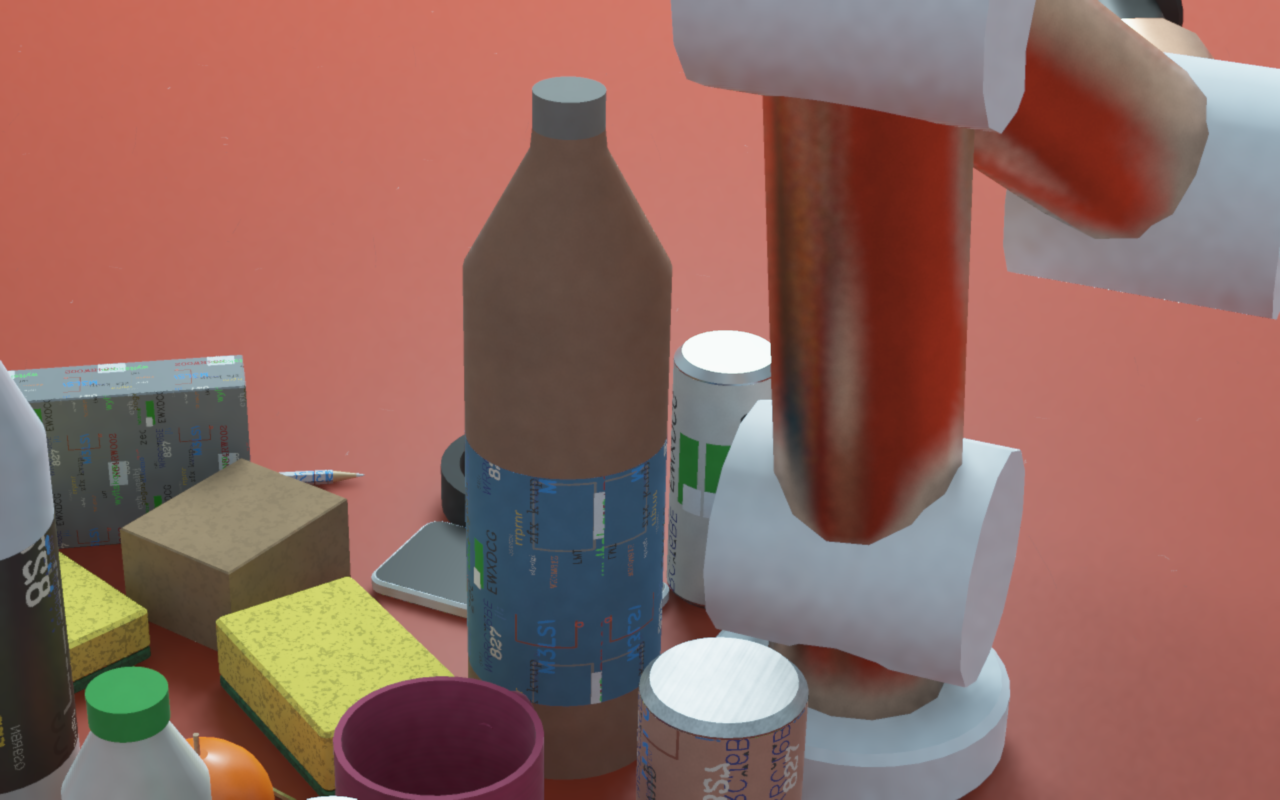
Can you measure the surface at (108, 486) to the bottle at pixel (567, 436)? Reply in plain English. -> The 3D distance between the surface at (108, 486) and the bottle at pixel (567, 436) comes to 337 mm.
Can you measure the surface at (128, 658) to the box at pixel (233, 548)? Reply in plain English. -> The 3D distance between the surface at (128, 658) and the box at pixel (233, 548) comes to 72 mm.
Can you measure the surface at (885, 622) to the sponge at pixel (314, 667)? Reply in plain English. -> The 3D distance between the surface at (885, 622) and the sponge at pixel (314, 667) comes to 261 mm.
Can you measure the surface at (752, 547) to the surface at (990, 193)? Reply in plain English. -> The 3D distance between the surface at (752, 547) and the surface at (990, 193) comes to 716 mm.
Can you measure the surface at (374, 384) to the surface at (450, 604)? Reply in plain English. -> The 3D distance between the surface at (374, 384) and the surface at (450, 604) comes to 254 mm.
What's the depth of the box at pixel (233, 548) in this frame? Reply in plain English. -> The camera is separated from the box at pixel (233, 548) by 1138 mm.
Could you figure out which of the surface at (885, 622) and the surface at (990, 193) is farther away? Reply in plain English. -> Between the surface at (885, 622) and the surface at (990, 193), the greater distance from the camera belongs to the surface at (990, 193).
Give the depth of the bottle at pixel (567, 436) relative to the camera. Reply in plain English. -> The distance from the camera to the bottle at pixel (567, 436) is 981 mm.
